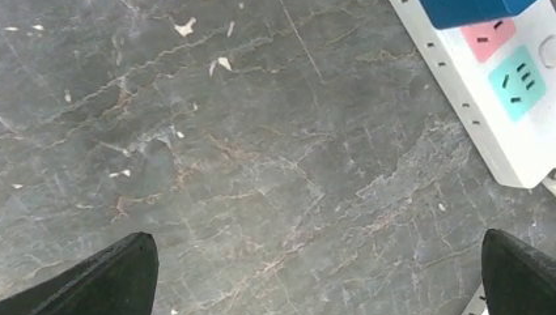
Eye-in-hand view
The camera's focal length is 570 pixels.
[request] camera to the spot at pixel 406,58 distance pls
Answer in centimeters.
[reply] 32.6cm.
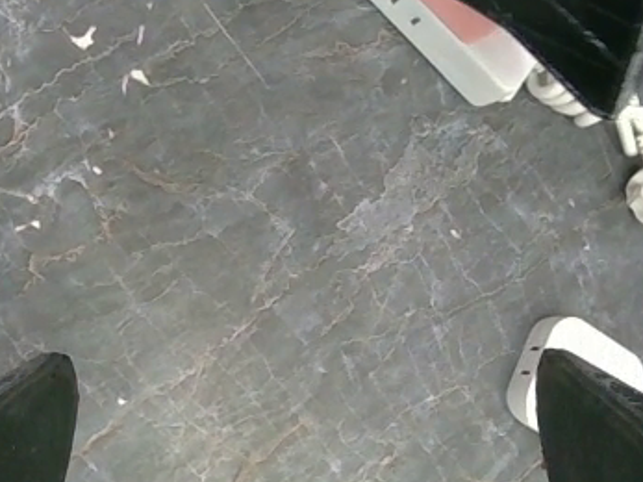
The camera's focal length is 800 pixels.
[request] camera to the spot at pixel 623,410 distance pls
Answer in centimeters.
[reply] 11.0cm.
